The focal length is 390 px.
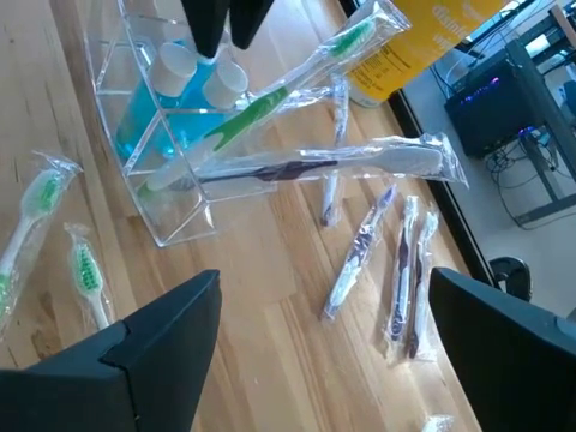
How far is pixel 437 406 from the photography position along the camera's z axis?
37.3cm

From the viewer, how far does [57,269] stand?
22.8 cm

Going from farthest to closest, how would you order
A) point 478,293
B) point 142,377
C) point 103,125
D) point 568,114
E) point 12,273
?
point 568,114, point 103,125, point 12,273, point 478,293, point 142,377

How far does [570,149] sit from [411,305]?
9.109ft

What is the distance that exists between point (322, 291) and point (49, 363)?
0.296 metres

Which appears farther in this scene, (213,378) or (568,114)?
(568,114)

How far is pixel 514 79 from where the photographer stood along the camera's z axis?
272.9 centimetres

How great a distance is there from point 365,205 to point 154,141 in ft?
0.830

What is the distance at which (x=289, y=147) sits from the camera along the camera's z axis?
0.397 metres

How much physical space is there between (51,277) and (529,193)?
355.5cm

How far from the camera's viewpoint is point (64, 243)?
0.236 metres

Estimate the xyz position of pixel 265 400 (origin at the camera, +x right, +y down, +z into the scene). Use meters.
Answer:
(-0.015, 0.129, 0.272)

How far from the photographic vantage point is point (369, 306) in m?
0.370

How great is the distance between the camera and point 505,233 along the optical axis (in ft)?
9.053

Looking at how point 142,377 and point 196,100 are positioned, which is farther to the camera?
point 196,100

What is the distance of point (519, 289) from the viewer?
19.34 inches

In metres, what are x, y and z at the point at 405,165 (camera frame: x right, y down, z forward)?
(0.063, -0.027, 0.207)
